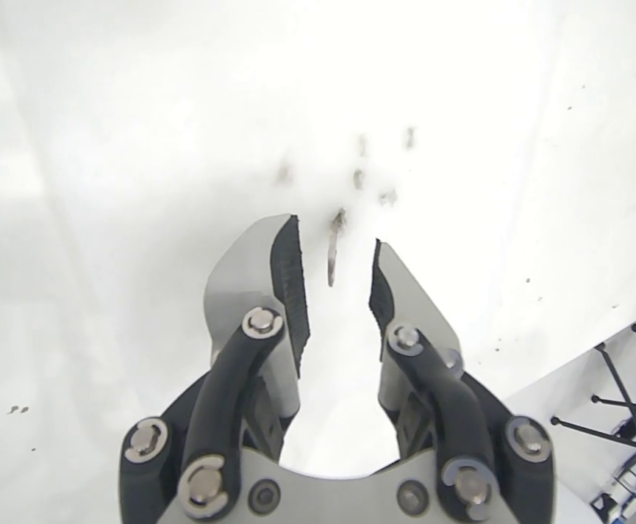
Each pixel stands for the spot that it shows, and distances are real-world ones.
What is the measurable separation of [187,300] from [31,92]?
84mm

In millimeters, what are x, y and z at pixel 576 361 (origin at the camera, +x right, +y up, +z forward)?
(1532, -594, 1938)

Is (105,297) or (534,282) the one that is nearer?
(105,297)

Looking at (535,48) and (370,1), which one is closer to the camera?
(370,1)

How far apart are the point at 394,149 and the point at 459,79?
1.64 inches

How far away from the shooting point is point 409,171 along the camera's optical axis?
0.513ft

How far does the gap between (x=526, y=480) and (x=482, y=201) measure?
15.2cm

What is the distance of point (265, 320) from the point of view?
9.0 centimetres

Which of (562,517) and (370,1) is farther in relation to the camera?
(562,517)

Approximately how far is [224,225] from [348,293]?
7.2 cm

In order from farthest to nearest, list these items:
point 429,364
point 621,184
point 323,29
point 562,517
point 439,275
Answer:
point 562,517, point 621,184, point 439,275, point 323,29, point 429,364

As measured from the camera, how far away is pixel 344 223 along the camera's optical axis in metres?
0.156

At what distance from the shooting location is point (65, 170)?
10.9 centimetres

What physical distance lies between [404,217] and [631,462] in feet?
18.842

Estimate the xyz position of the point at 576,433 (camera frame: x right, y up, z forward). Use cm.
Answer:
(201.5, -135.2, 253.9)

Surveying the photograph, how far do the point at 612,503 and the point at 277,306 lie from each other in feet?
19.831

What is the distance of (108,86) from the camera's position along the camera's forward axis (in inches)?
4.04

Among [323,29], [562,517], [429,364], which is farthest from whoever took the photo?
[562,517]

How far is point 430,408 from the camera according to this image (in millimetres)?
71

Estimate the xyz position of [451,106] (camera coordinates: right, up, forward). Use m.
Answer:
(0.059, 0.069, 0.148)

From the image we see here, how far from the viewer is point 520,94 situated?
160 mm

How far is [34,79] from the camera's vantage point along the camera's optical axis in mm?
96

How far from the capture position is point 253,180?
132 mm
